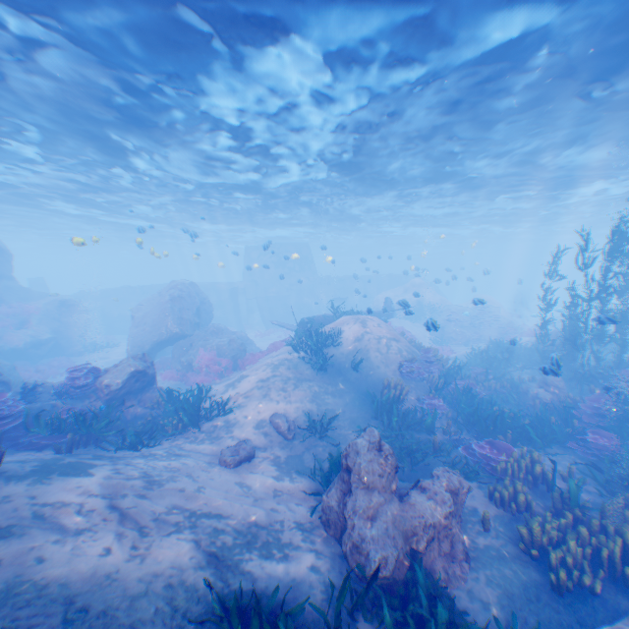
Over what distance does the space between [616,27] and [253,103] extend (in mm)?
11579

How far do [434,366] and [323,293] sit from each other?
27059 mm

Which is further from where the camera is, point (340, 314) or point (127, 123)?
point (340, 314)

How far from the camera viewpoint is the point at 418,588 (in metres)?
5.16

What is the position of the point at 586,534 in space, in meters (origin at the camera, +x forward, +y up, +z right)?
(6.33, -4.42, 5.47)

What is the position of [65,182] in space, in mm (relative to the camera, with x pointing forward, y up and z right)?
(21734, 9135, -17218)

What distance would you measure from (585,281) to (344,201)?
1910cm

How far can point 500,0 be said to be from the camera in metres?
8.02

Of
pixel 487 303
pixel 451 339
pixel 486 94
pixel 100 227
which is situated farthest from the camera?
pixel 100 227

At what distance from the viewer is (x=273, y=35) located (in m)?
9.09

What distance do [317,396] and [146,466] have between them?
6499mm

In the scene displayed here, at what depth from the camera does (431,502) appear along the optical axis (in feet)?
21.1

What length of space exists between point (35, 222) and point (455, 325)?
4627 centimetres

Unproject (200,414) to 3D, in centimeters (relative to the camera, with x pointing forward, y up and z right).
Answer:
(1181, -375, -426)

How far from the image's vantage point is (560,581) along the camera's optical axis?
5582 millimetres

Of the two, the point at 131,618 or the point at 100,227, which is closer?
the point at 131,618

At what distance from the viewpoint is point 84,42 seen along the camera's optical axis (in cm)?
926

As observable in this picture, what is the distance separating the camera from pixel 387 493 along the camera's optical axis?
650 centimetres

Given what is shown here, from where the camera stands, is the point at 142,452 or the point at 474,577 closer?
the point at 474,577

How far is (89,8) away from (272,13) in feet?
15.4

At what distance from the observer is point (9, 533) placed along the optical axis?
4.63 metres

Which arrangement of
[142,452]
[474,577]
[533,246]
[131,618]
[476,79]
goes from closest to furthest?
1. [131,618]
2. [474,577]
3. [142,452]
4. [476,79]
5. [533,246]

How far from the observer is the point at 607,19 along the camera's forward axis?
8641mm
